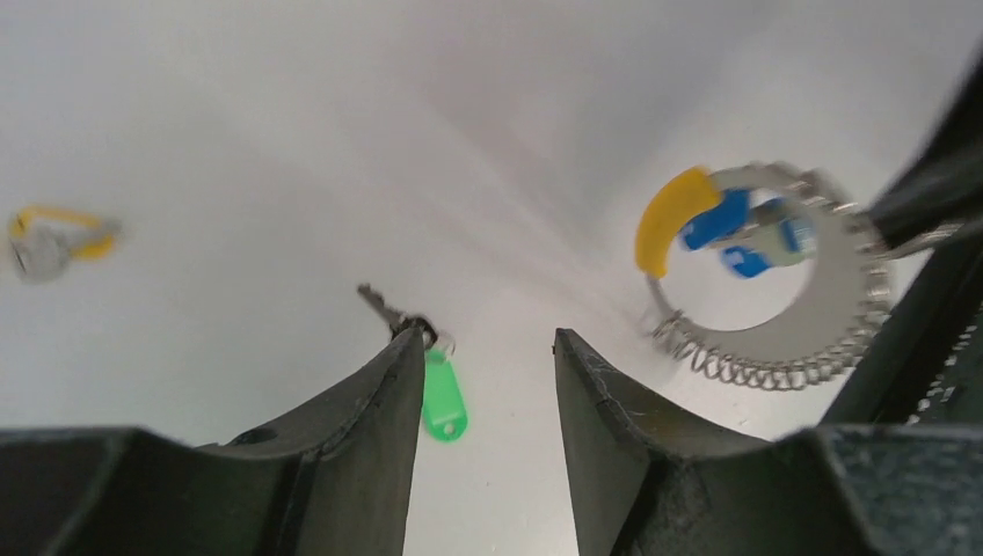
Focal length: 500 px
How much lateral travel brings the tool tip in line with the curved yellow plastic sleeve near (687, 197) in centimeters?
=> Right by 7 centimetres.
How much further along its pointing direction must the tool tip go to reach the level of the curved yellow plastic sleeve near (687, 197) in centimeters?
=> 6 centimetres.
